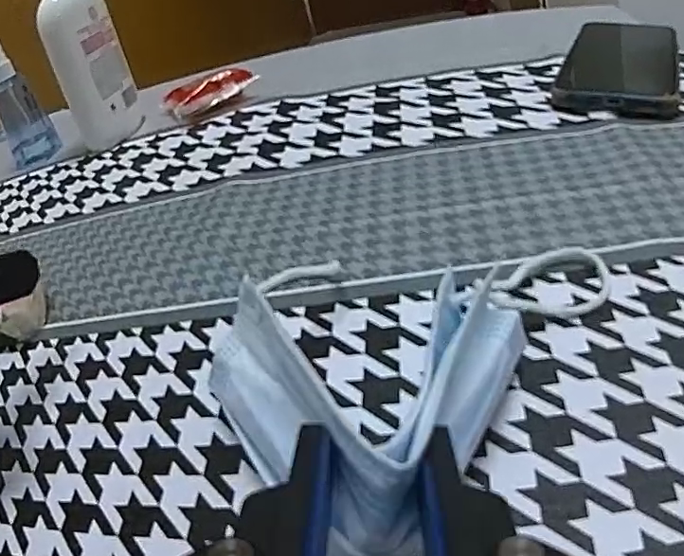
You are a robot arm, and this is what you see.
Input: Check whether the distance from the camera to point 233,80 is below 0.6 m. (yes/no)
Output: Yes.
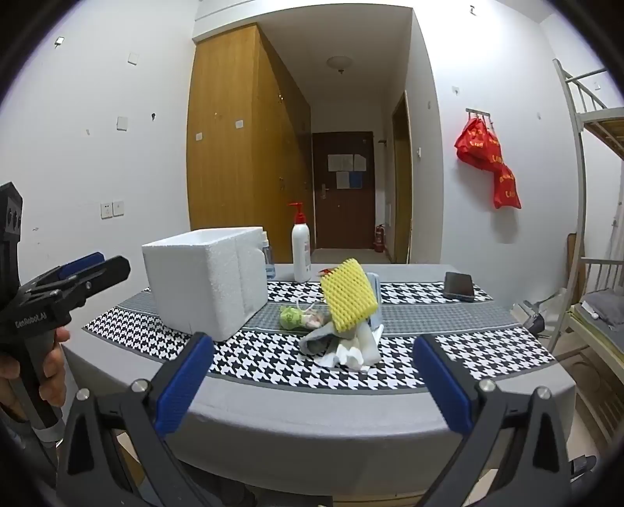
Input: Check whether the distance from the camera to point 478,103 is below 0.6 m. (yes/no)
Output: No.
